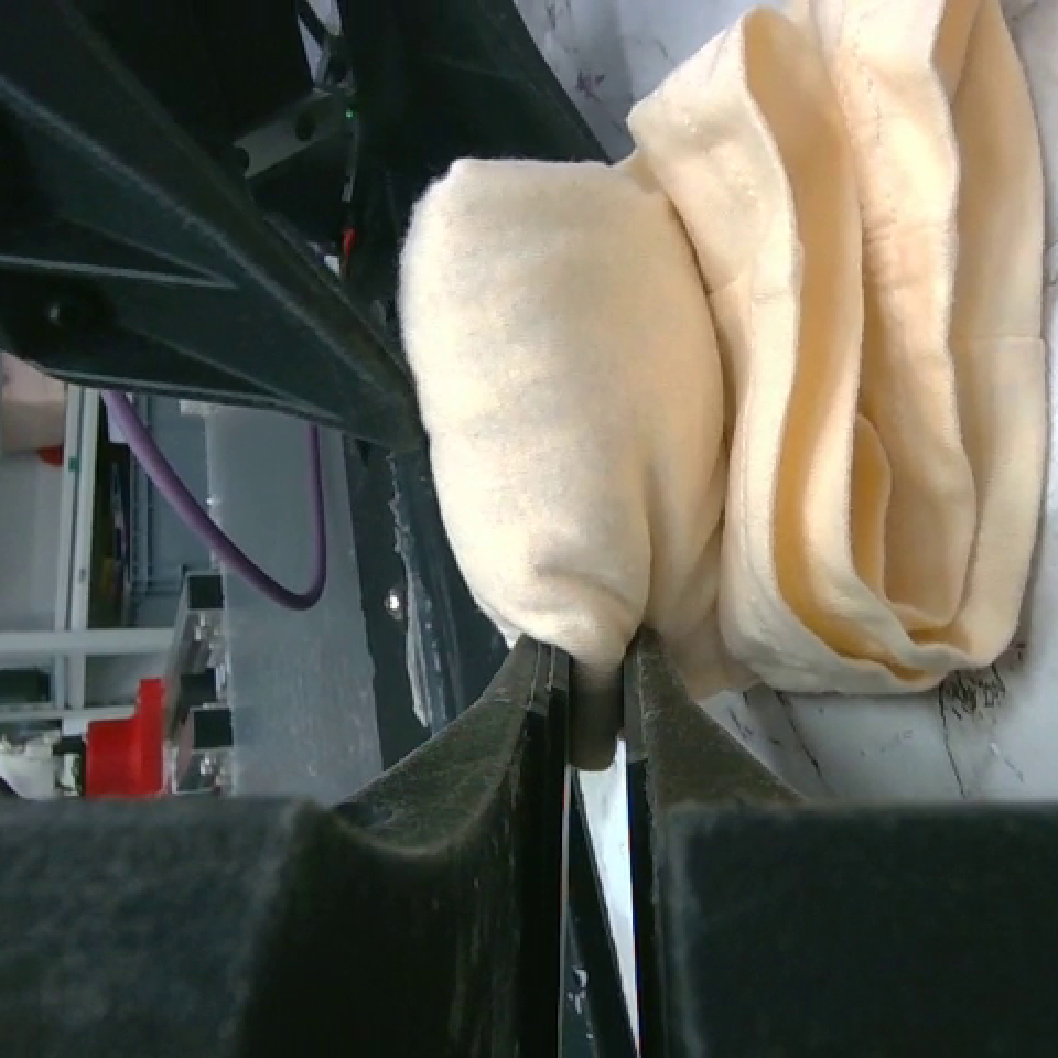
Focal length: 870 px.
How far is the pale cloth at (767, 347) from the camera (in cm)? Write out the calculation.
Actual size ≈ 8.9 cm
Opposite edges: (406, 347), (1041, 347)
Apparent size = 1041 - 406 = 635 px
Depth = focal length · actual size / apparent size = 870 · 8.9 / 635 = 12.2 cm
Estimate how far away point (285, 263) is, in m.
0.130
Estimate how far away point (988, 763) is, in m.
0.114
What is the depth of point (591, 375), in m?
0.126
